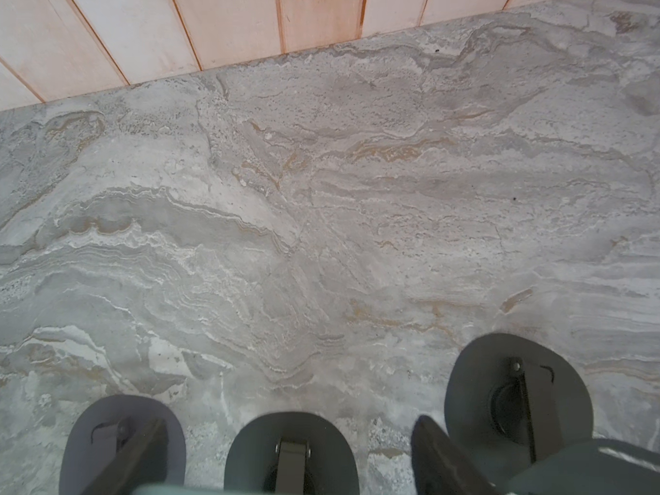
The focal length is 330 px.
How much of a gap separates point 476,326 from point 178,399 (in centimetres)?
20.2

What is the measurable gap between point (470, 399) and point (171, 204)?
9.51 inches

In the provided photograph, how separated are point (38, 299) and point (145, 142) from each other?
13.8 cm

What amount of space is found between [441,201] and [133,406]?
0.823 ft

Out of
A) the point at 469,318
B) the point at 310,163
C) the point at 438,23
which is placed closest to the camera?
the point at 469,318

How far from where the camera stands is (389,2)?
26.1 centimetres

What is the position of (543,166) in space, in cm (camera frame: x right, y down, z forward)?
(15.1, -5.4, 25.8)

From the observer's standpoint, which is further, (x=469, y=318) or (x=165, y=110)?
(x=165, y=110)

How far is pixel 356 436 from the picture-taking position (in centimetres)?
20.7

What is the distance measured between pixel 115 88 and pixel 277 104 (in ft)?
0.471

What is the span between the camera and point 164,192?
0.786 ft

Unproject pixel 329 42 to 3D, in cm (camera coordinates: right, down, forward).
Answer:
(-0.3, -16.2, 27.9)

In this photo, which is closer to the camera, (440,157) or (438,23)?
(440,157)

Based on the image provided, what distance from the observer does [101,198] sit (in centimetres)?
23.6

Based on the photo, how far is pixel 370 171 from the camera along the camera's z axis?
0.251m

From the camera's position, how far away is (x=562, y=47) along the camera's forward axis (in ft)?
0.933

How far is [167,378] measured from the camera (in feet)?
0.680

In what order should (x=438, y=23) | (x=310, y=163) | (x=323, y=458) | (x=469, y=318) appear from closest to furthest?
(x=323, y=458)
(x=469, y=318)
(x=310, y=163)
(x=438, y=23)

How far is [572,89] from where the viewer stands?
0.903ft

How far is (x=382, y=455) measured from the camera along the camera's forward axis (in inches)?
8.07

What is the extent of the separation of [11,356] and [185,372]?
13.0cm

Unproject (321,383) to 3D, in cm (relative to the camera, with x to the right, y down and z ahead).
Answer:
(-0.7, 8.4, 21.3)

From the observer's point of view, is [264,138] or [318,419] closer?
[318,419]
